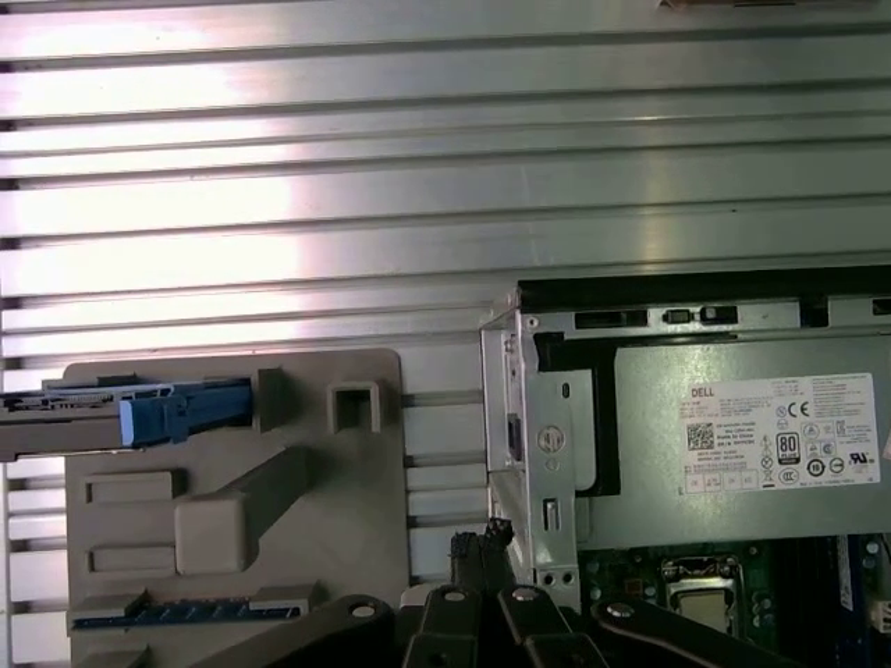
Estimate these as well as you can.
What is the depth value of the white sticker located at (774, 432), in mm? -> About 208 millimetres.
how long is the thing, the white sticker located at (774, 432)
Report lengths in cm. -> Estimated 7.5 centimetres.
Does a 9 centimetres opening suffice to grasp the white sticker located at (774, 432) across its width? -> yes
